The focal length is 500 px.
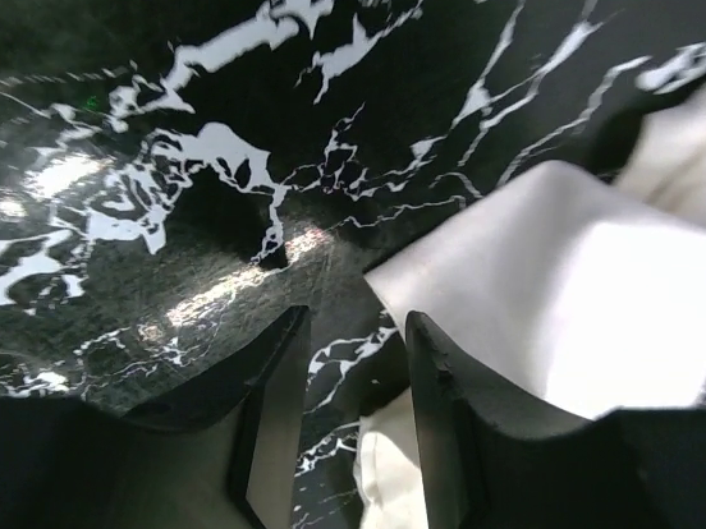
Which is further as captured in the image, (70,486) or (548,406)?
(548,406)

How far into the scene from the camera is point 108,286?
5.57 inches

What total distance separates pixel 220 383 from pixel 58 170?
0.234 ft

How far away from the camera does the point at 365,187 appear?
0.487 ft

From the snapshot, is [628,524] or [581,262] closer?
[628,524]

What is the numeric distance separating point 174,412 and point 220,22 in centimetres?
8.6

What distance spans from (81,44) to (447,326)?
0.423 feet

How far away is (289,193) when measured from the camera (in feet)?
0.467

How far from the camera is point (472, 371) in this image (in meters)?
0.097

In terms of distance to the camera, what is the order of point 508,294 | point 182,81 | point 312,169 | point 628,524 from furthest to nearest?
point 508,294 → point 312,169 → point 182,81 → point 628,524

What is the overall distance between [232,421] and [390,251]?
10.3cm

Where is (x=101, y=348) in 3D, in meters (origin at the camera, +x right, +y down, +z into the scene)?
(-0.076, 0.025, 0.152)

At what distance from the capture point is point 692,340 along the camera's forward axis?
0.169 metres

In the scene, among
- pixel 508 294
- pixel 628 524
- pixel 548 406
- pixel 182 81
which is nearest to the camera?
pixel 628 524

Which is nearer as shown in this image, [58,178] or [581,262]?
[58,178]

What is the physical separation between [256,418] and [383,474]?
0.430 feet

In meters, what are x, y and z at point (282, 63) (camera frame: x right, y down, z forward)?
(-0.017, -0.049, 0.122)

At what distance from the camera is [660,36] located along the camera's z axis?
150 mm

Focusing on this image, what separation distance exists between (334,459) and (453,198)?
5.15 inches

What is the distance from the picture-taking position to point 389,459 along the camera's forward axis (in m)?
0.192

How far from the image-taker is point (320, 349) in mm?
181

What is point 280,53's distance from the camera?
120 millimetres

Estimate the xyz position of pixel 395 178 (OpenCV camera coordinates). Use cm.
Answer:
(1.3, -2.6, 15.0)
